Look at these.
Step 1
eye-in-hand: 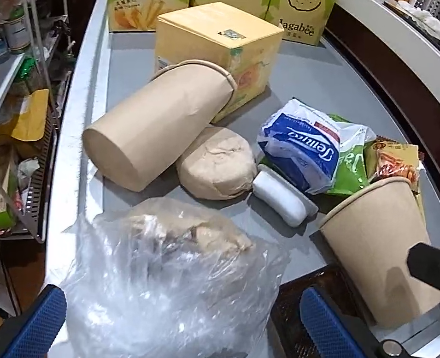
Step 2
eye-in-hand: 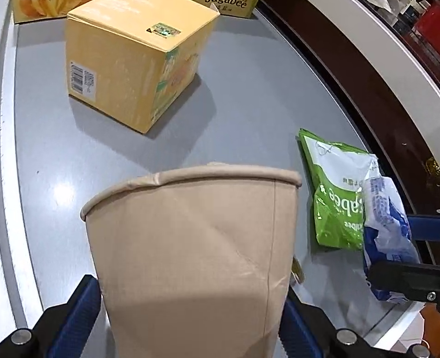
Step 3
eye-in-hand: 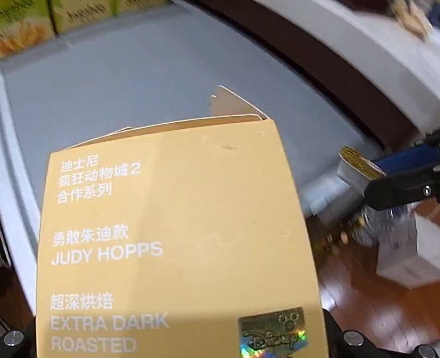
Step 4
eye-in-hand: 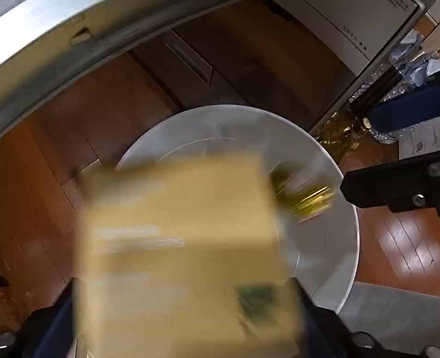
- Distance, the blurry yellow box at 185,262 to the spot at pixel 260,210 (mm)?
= 24
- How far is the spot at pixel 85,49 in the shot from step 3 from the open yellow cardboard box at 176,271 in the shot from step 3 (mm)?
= 394
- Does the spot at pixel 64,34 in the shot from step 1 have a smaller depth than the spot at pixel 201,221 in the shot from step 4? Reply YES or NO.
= NO.
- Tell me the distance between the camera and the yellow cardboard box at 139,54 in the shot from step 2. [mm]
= 147
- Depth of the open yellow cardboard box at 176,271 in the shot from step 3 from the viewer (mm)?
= 64
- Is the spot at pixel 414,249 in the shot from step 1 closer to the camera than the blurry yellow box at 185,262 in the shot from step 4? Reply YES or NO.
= NO.
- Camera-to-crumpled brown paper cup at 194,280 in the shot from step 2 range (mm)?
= 76
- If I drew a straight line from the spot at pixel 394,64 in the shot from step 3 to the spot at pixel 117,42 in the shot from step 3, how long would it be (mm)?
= 355
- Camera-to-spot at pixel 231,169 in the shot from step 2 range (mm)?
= 80
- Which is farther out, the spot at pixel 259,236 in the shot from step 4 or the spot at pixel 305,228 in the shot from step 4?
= spot at pixel 305,228 in the shot from step 4
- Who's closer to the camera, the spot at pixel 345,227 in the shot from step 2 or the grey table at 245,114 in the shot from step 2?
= spot at pixel 345,227 in the shot from step 2
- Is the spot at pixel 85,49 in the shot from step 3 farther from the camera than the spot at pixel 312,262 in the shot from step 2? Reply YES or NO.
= YES.
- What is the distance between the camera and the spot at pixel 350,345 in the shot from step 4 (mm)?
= 69
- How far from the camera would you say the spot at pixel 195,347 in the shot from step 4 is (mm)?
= 57
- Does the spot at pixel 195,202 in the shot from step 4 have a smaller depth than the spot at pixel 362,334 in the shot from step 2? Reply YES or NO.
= YES.
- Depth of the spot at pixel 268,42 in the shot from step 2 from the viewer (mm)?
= 355
